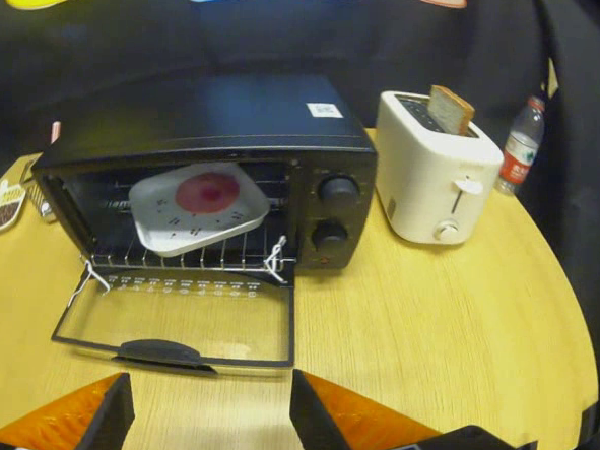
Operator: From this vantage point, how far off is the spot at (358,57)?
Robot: From where the picture was taken, the spot at (358,57) is about 62.7 cm away.
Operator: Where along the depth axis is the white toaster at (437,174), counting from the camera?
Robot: From the lens, the white toaster at (437,174) is about 35.4 cm away.
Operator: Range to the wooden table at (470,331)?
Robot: From the viewpoint of this photo, the wooden table at (470,331) is 33.4 cm away.
